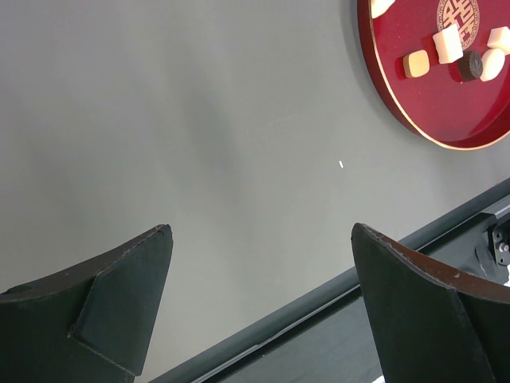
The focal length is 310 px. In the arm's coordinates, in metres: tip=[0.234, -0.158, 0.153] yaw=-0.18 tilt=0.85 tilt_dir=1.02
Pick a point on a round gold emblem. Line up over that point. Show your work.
Round gold emblem: at (463, 12)
Going straight down, the gripper lands at: (203, 199)
Error right in the image ≈ 0.307 m
Error up in the image ≈ 0.206 m
Image right, in the arm's axes = (cos(yaw), sin(yaw)) = (cos(-0.18), sin(-0.18)) = (0.984, -0.179)
Image up, in the arm's axes = (-sin(yaw), cos(yaw)) = (0.179, 0.984)
Move = error right × image right + error up × image up = 0.307 × (0.984, -0.179) + 0.206 × (0.179, 0.984) = (0.339, 0.148) m
Goal = tip + move = (0.234, -0.158) + (0.339, 0.148) = (0.573, -0.010) m
Distance to move = √(0.339² + 0.148²) = 0.370 m
Lined up before moving (within 0.02 m)? 0.370 ≥ 0.02, so no
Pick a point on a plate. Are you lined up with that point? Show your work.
Plate: at (463, 116)
Going straight down, the gripper lands at: (203, 199)
Error right in the image ≈ 0.326 m
Error up in the image ≈ 0.090 m
Image right, in the arm's axes = (cos(yaw), sin(yaw)) = (cos(-0.18), sin(-0.18)) = (0.984, -0.179)
Image up, in the arm's axes = (-sin(yaw), cos(yaw)) = (0.179, 0.984)
Move = error right × image right + error up × image up = 0.326 × (0.984, -0.179) + 0.090 × (0.179, 0.984) = (0.337, 0.030) m
Goal = tip + move = (0.234, -0.158) + (0.337, 0.030) = (0.571, -0.128) m
Distance to move = √(0.337² + 0.030²) = 0.338 m
Lined up (within 0.02 m)? 0.338 ≥ 0.02, so no
